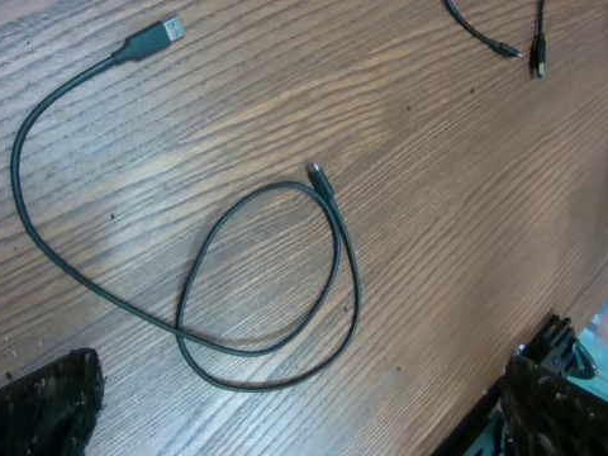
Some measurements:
Prompt: Can you tell how far the USB plug at x=151, y=39 is from the camera? No need to be exact.
Response: ~25 centimetres

Prompt: Does the USB plug at x=151, y=39 lie on the left-hand or right-hand side of the gripper?
Response: Left

